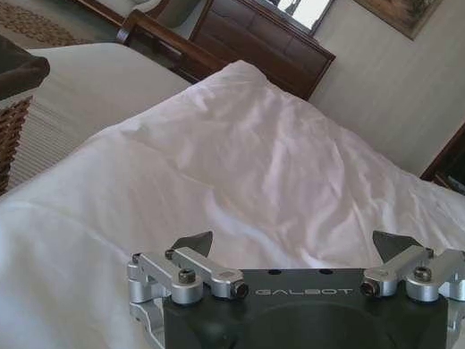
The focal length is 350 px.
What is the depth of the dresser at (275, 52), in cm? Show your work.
Real size ≈ 112.1 cm
Edges: (204, 11), (320, 79)
Size in pixels = √((320 − 204)² + (79 − 11)²) = 134 px
Depth = focal length × real size ÷ size in pixels = 350 × 112.1 ÷ 134 = 292.8 cm
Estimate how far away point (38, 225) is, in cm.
27.5
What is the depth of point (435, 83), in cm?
347.6
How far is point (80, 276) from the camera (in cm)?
26.5
